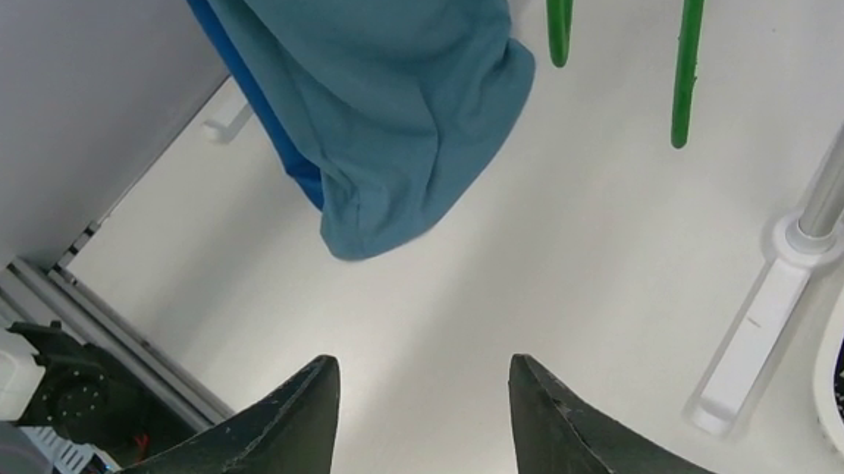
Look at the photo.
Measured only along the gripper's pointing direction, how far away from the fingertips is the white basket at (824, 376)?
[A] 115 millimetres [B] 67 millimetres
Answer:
A
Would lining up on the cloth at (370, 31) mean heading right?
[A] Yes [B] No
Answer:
B
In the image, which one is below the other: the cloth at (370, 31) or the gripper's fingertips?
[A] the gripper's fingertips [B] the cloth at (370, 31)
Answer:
A
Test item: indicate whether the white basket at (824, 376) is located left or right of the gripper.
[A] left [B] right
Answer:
B
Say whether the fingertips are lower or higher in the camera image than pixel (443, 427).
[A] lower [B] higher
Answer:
B
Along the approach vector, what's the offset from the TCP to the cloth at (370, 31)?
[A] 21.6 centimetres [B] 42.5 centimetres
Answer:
B
